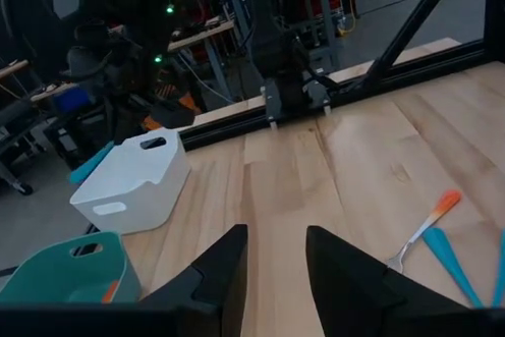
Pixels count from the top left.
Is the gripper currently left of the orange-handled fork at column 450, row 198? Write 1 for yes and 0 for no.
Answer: 1
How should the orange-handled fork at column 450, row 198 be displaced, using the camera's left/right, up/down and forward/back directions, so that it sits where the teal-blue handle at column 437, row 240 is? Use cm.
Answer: left by 3.7 cm; down by 4.2 cm; back by 3.8 cm
